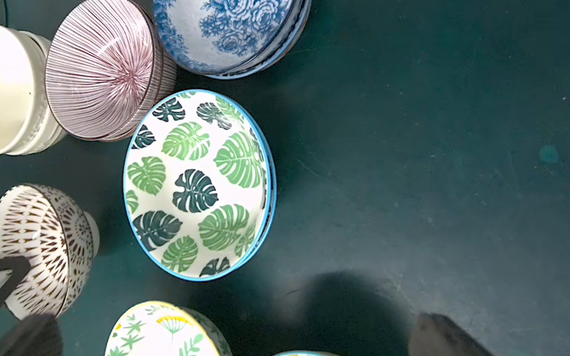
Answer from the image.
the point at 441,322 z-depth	101 mm
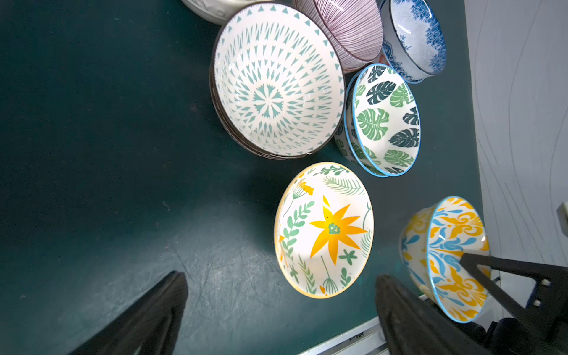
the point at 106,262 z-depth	158 mm
